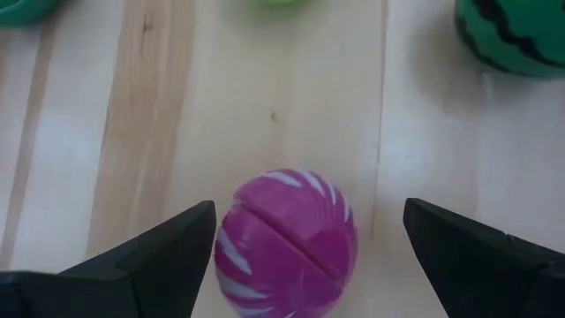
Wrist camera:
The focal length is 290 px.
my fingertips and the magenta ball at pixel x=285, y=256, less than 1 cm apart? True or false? False
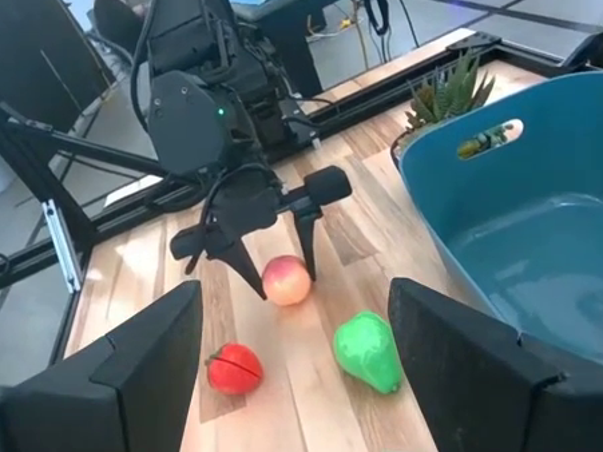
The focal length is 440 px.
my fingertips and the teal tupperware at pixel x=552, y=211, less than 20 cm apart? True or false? False
